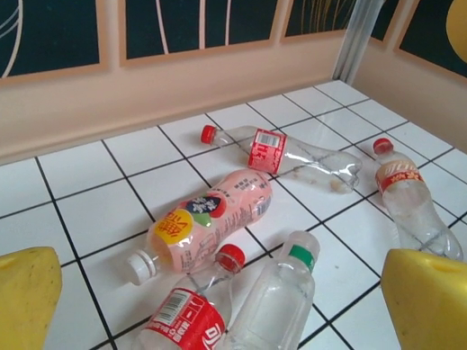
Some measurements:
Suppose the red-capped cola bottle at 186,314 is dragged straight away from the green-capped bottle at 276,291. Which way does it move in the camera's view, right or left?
left
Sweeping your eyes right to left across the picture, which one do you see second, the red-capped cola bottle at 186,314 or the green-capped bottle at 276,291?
the red-capped cola bottle
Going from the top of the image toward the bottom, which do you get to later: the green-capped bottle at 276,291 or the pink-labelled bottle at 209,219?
the green-capped bottle
